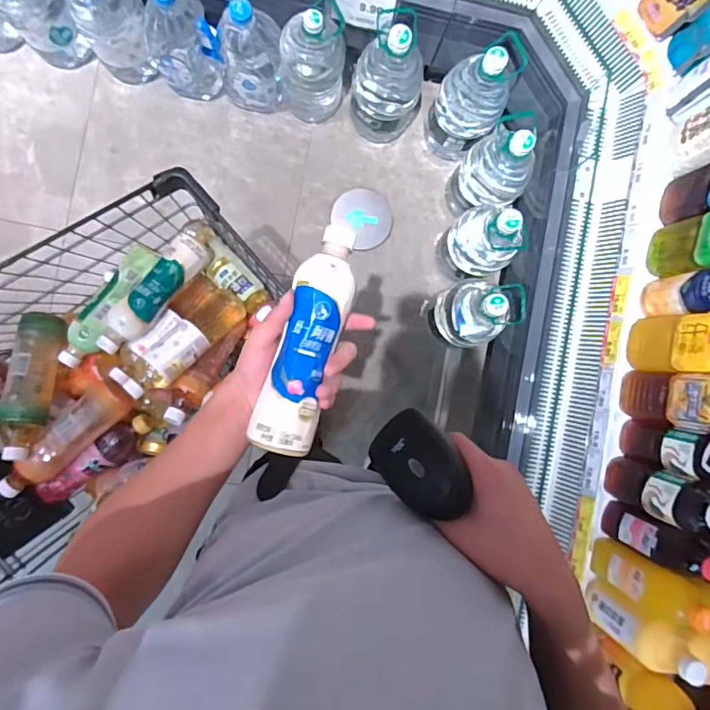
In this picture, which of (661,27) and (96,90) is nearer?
(661,27)

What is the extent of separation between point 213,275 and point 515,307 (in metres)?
0.739

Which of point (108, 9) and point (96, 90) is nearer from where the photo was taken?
point (108, 9)

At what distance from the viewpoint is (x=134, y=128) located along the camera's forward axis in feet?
4.752

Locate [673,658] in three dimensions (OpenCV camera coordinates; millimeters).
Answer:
(569, 543, 870)

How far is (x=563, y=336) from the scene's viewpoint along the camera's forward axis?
47.02 inches

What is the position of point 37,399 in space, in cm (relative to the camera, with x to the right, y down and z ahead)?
(-48.4, 6.8, 74.2)

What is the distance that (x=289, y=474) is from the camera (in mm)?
533

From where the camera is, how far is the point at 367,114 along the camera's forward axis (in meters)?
1.349

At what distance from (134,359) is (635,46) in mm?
1274

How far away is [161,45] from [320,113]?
459 millimetres

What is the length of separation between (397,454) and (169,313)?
553 mm

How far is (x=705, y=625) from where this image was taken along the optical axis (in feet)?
2.715

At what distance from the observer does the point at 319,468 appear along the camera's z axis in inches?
22.42

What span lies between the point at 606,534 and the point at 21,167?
182.8 centimetres

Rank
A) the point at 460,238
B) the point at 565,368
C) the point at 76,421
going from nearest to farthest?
the point at 76,421
the point at 565,368
the point at 460,238

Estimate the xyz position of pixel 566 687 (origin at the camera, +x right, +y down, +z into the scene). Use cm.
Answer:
(14.7, 23.1, 33.8)

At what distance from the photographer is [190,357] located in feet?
2.545

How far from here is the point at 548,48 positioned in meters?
1.191

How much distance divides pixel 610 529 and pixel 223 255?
1.000 m

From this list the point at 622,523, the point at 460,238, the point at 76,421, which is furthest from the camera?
the point at 460,238

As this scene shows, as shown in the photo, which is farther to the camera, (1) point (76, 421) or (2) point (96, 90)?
(2) point (96, 90)

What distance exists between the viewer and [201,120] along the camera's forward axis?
4.812 feet
